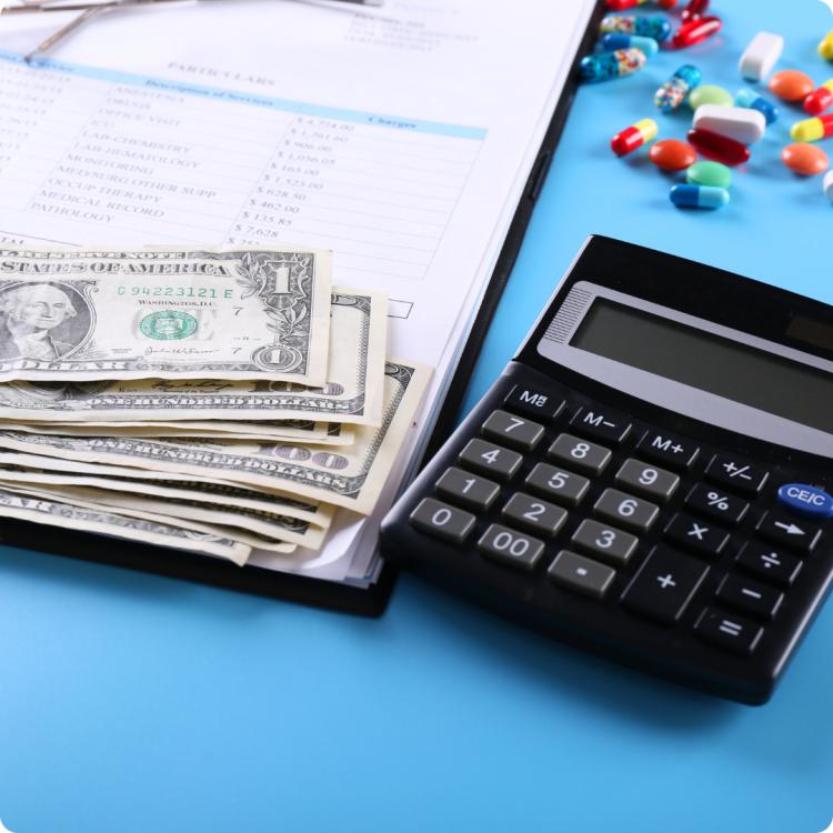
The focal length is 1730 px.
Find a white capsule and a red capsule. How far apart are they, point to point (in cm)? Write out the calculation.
White capsule: at (731, 122), depth ≈ 46.5 cm
Red capsule: at (719, 147), depth ≈ 46.7 cm
Difference across the image ≈ 0.7 cm
Depth difference = 46.7 − 46.5 = 0.2 cm
Total distance = √(difference across the image² + depth difference²) = √(0.7² + 0.2²) = 0.7 cm
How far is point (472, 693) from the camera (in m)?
0.352
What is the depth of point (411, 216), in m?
0.438
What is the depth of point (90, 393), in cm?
38.7
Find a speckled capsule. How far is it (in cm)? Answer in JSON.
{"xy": [611, 64], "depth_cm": 49.2}
